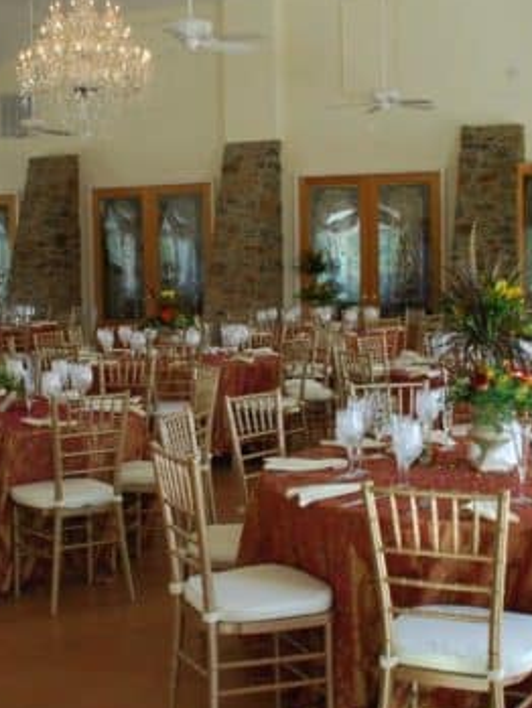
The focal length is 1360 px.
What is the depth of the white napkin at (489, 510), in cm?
399.4
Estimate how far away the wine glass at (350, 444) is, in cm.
464.1
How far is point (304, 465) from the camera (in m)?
4.85
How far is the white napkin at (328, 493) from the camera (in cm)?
437.3
